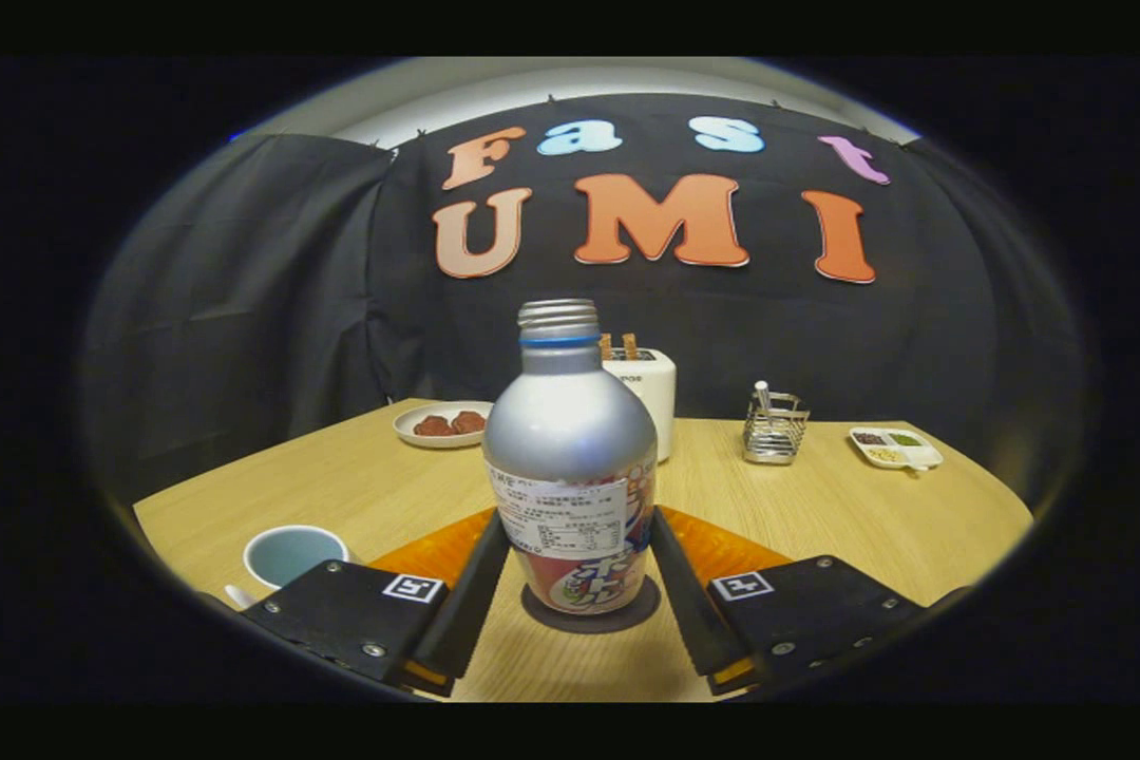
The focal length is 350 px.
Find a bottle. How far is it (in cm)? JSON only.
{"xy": [572, 439], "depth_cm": 10.2}
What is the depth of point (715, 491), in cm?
35.7
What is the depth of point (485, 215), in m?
0.779
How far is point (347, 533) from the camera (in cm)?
26.1
